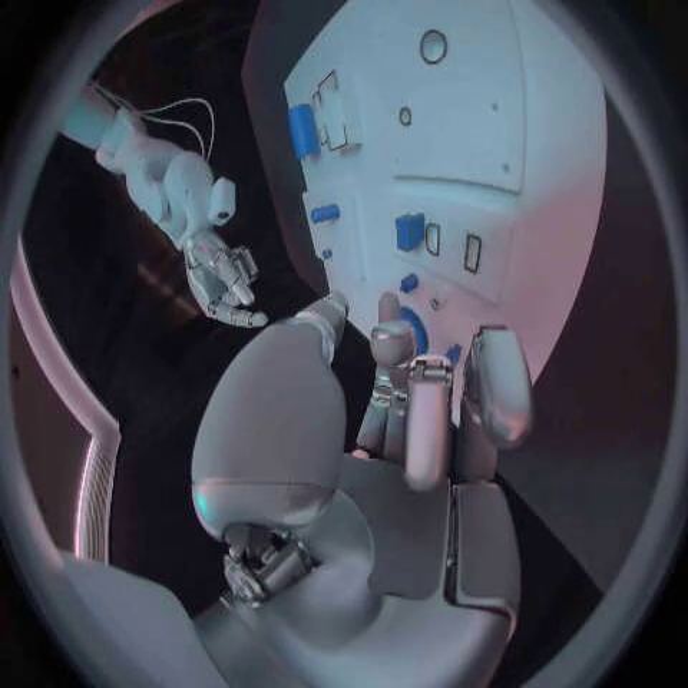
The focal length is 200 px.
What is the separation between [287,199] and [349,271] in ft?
0.781

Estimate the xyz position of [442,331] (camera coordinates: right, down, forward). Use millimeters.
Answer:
(103, -10, 192)

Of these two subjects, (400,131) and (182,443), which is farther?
(182,443)

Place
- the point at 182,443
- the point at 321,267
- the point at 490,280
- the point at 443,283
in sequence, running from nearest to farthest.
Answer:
1. the point at 490,280
2. the point at 443,283
3. the point at 321,267
4. the point at 182,443

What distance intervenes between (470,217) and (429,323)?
108 mm

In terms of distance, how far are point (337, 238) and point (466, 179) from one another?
20.3 cm

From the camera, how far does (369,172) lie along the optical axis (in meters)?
0.170

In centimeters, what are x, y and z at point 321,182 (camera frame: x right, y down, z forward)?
(-3.5, -18.7, 24.2)

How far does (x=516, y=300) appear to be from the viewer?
4.23 inches

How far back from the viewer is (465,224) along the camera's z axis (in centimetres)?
11.6

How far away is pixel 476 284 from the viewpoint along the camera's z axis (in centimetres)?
12.8

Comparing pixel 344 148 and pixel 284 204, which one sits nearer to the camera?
pixel 344 148

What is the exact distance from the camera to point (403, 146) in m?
0.123

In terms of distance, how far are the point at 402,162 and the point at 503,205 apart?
8.6cm

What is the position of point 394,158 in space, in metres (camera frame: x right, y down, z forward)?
(0.042, -0.129, 0.135)

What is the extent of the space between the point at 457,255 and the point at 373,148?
11.5 cm

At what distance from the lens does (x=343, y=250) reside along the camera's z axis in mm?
275

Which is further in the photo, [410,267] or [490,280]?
[410,267]

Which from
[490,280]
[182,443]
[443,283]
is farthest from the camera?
[182,443]

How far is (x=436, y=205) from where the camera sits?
13.0 cm

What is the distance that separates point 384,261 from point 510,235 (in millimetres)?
143

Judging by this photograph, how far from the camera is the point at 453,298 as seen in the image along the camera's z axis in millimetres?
162

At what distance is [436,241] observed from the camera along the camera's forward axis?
144 millimetres
